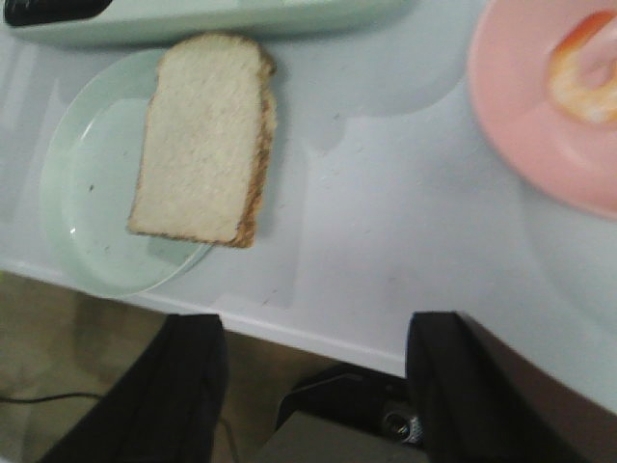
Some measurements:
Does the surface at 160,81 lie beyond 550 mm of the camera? no
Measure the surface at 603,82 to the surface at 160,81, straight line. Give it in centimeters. 26.2 cm
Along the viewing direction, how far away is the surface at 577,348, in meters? 0.213 m
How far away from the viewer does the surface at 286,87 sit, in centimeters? 32.0 cm
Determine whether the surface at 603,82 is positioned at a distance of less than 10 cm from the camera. no
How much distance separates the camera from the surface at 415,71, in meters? 0.280 m
